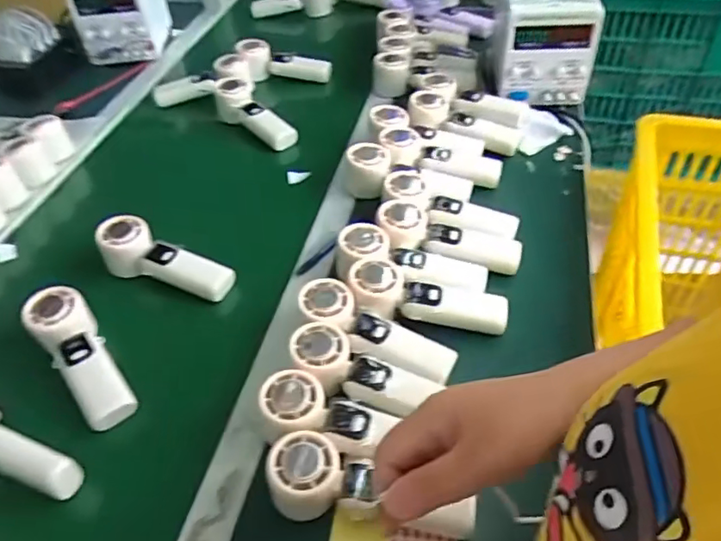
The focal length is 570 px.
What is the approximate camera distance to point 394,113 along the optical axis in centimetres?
80.4

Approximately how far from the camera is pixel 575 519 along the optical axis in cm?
23.0

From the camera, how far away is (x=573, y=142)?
81.6 cm

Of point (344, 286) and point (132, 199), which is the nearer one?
point (344, 286)

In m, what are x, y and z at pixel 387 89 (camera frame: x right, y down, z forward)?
(0.043, -0.293, 0.919)

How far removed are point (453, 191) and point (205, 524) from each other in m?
0.46

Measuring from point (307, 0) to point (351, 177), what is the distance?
64.0cm

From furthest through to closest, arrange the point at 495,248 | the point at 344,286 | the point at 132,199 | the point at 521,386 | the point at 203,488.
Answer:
1. the point at 132,199
2. the point at 495,248
3. the point at 344,286
4. the point at 203,488
5. the point at 521,386

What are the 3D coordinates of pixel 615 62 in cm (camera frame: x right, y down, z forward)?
(52.4, -42.8, 117.0)

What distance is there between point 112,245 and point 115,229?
2.1 cm

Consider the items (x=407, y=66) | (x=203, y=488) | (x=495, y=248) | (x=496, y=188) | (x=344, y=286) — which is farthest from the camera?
(x=407, y=66)

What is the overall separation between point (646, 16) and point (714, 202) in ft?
1.64

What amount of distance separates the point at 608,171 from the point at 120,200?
3.581 ft

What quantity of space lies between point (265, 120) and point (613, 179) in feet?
2.86

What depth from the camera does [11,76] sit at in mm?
977

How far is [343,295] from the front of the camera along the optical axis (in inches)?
22.50

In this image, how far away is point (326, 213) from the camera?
718 millimetres

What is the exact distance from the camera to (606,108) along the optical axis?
1.24 meters

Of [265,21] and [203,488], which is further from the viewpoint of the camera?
[265,21]

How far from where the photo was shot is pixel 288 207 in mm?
1261

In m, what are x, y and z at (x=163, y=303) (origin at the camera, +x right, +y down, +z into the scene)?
(-0.230, 0.039, 0.665)

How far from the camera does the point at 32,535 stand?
0.72m
